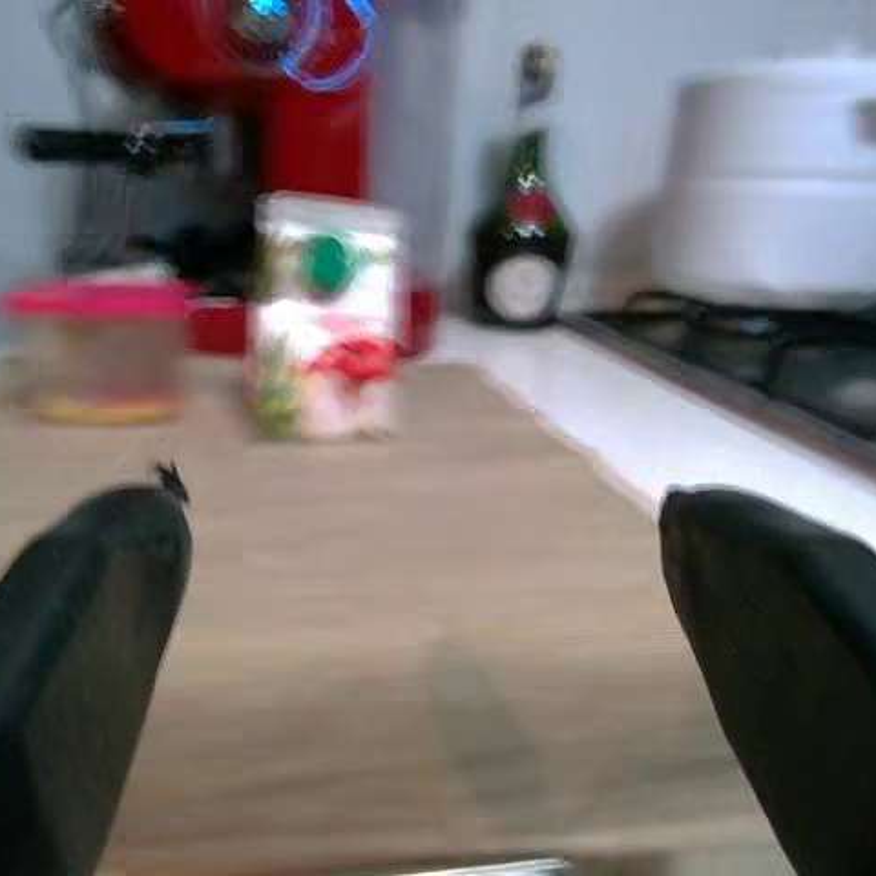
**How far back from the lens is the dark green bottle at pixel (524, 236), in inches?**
26.2

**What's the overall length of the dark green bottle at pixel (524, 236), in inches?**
6.8

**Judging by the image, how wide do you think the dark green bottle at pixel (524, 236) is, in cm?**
8.6

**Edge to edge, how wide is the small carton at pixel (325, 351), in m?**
0.073

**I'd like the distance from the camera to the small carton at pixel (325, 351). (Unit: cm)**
37.0

